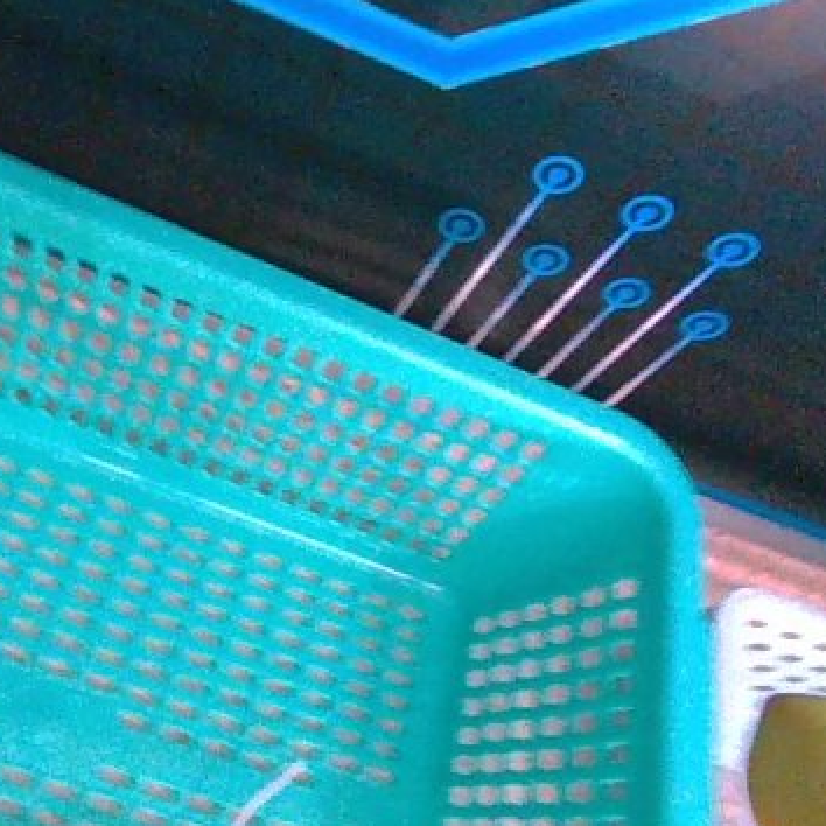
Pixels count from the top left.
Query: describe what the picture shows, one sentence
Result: A teal plastic basket with perforated sides sits against a dark surface printed with blue circuit-style lines and circles, with part of a white perforated item at the right edge.
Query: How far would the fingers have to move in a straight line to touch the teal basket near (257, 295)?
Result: ~20.0 cm.
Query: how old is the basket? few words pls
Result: Can't tell from a photo.
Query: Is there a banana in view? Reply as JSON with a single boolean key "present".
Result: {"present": false}
